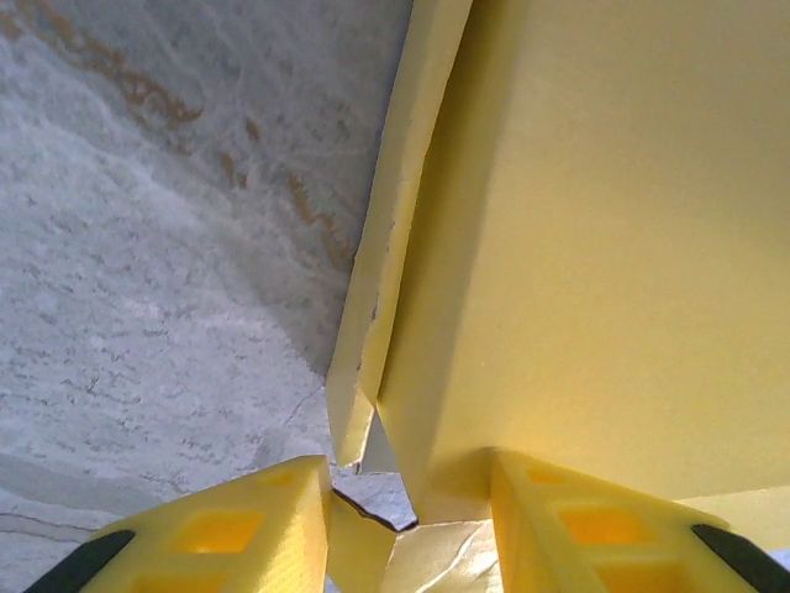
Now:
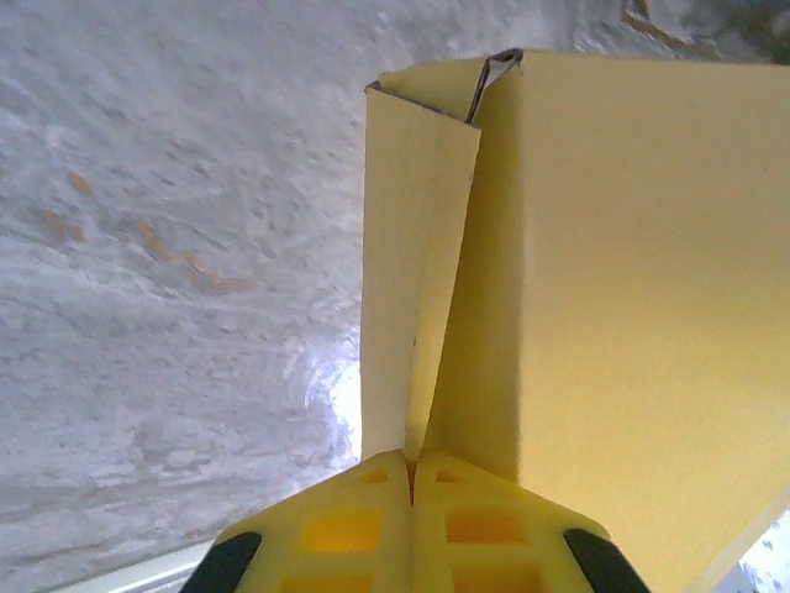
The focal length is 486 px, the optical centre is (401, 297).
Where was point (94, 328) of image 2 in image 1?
[240, 291]
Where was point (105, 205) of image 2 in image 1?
[267, 154]
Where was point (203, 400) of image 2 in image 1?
[324, 415]
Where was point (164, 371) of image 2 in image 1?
[293, 363]
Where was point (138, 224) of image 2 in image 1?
[290, 177]
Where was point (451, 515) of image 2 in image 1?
on the gripper
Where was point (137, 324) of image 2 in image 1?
[276, 294]
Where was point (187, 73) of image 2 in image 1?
[340, 35]
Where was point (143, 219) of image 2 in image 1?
[294, 172]
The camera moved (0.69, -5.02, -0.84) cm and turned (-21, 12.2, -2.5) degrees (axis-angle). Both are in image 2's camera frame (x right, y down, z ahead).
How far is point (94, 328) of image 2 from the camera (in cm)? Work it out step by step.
Same point in image 1: (240, 291)
Lens distortion: small
Without the rotation = (240, 291) rotated by (21, -12.2, 2.5) degrees = (98, 80)
Shift in y = 80 − 328 = -248 px
Pixels from centre = 80 − 297 = -217 px
Depth = (focal length × move down − pixels from centre × move ahead) / shift = (486 × (-5.02) − (-217) × (-0.84)) / (-248) = (-2439.72 − 182.28) / (-248) = -2622 / (-248) = 10.6 cm
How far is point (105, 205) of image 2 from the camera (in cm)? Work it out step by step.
Same point in image 1: (267, 154)
Lens distortion: small
Without the rotation = (267, 154) rotated by (21, -12.2, 2.5) degrees = (113, -115)
Shift in y = -115 − 205 = -320 px
Pixels from centre = -115 − 297 = -412 px
Depth = (focal length × move down − pixels from centre × move ahead) / shift = (486 × (-5.02) − (-412) × (-0.84)) / (-320) = (-2439.72 − 346.08) / (-320) = -2785.8 / (-320) = 8.7 cm
